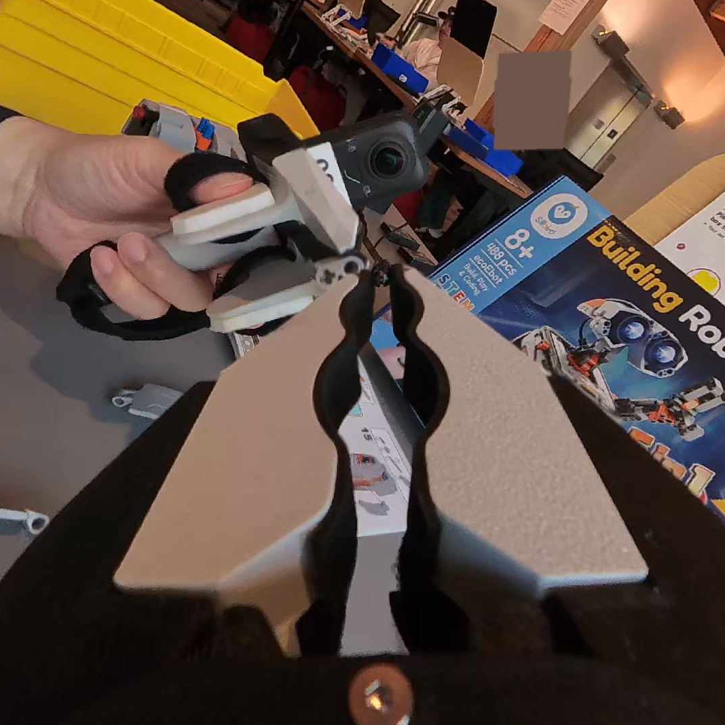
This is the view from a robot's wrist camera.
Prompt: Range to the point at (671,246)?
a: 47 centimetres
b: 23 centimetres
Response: a

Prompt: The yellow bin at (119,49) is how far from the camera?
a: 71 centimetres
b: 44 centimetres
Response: b

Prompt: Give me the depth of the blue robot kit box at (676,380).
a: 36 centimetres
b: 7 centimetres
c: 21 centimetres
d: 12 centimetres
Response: a

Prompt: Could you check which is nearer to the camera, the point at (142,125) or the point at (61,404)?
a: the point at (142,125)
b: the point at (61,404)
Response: b

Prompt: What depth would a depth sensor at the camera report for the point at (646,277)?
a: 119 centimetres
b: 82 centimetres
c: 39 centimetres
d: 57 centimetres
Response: c

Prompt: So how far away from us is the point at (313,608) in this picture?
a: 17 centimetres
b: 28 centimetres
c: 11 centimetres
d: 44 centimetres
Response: b

